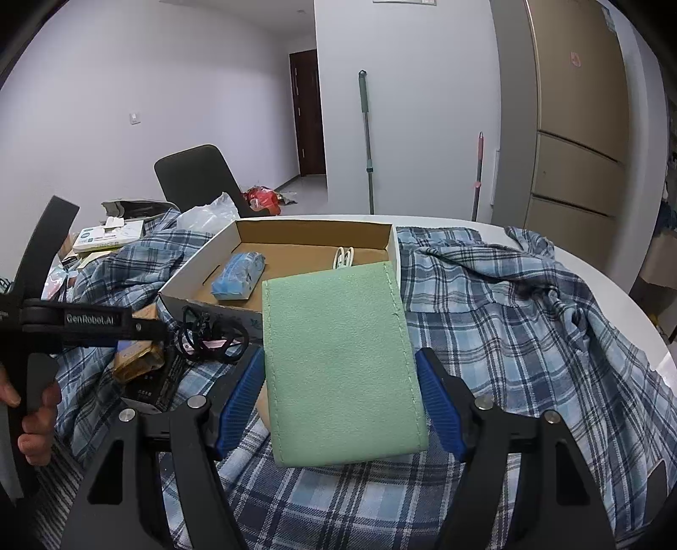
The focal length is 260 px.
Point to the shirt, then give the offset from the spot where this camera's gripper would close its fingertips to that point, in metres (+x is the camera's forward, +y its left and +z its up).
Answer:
(508,322), offset (0.098, -0.177, -0.005)

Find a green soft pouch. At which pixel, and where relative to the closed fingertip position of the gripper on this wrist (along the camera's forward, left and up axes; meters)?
(341,364), offset (-0.019, -0.001, 0.001)

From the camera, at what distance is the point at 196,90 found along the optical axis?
1.535 metres

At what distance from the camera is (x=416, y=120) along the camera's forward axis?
1.073m

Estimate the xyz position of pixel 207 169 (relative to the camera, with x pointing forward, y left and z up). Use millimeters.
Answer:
(837, 499, 433)

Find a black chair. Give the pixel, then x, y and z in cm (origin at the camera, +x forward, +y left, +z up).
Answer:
(199, 178), at (84.7, 53.5, 40.4)

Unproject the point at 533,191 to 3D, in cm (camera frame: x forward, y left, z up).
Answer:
(71.3, -72.2, 33.8)

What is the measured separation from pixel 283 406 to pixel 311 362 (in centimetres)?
2.4

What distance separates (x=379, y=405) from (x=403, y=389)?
1.2 centimetres

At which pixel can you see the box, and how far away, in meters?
(199, 303), 0.213 meters

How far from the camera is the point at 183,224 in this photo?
1.258ft

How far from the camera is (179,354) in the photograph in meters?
0.198

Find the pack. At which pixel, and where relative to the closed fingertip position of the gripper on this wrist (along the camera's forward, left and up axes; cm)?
[136, 360], offset (3.0, 16.7, -2.7)

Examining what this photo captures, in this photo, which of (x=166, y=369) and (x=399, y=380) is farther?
(x=166, y=369)

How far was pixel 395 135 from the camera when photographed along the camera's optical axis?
114.5cm

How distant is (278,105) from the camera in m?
2.931

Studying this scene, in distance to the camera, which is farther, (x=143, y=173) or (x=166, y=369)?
(x=143, y=173)

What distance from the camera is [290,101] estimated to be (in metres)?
3.237

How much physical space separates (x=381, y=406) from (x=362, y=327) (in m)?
0.037

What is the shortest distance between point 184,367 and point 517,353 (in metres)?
0.311

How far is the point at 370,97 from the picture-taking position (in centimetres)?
105.8

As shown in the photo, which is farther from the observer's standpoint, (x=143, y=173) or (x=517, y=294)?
(x=143, y=173)
